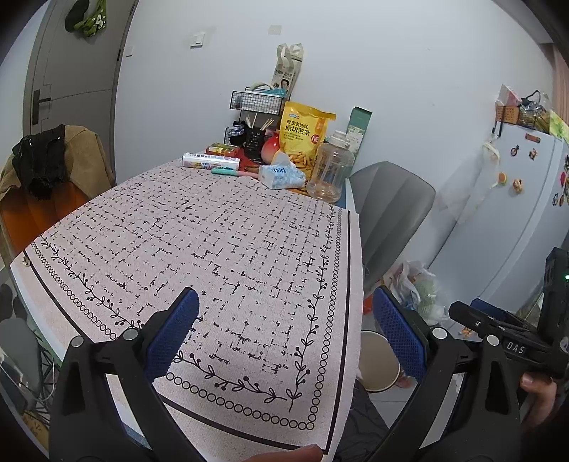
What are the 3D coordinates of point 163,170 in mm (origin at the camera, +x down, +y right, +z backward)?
(-188, -397, -626)

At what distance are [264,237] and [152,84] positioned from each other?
1464mm

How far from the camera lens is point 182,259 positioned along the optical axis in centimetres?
34.9

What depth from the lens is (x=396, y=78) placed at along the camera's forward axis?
2.569 ft

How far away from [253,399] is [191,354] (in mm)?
93

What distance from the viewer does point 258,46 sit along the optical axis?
0.860 metres

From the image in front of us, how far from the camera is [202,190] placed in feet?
1.868

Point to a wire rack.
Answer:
(256,101)

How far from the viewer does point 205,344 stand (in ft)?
0.778

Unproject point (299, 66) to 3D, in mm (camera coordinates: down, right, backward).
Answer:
(-793, 77, -858)

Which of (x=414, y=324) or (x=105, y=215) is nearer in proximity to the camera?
(x=414, y=324)

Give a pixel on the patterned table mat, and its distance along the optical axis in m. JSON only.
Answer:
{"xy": [213, 249], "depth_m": 0.392}

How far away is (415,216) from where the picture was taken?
2.300ft

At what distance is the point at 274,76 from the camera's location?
86.9 cm

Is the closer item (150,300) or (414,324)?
(414,324)

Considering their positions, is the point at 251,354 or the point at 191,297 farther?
the point at 251,354

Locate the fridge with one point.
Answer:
(516, 199)

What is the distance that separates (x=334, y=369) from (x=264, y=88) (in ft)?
3.670

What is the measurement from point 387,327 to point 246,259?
32.1cm

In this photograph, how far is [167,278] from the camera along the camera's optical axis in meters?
0.306
